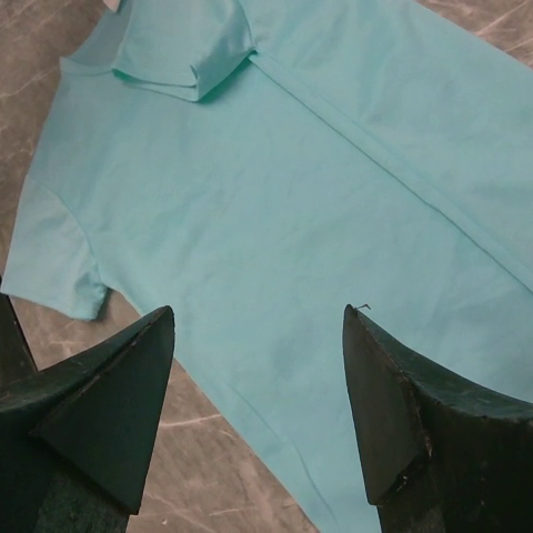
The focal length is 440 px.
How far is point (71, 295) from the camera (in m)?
0.44
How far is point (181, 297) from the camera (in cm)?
39.0
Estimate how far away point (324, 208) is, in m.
0.34
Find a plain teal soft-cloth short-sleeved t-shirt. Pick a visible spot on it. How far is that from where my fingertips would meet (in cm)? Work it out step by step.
Where the fingertips would meet: pixel (256, 318), depth ~ 14.9 cm
Plain teal soft-cloth short-sleeved t-shirt: pixel (257, 167), depth ~ 36.9 cm
Ahead = object depth - fingertip depth = 36.9 - 14.9 = 22.0 cm
Right of the fingertips ~ -0.7 cm
Down from the fingertips ~ -10.0 cm
Total distance = sqrt(ahead**2 + right**2 + down**2) = sqrt(22.0**2 + (-0.7)**2 + (-10.0)**2) = 24.2 cm
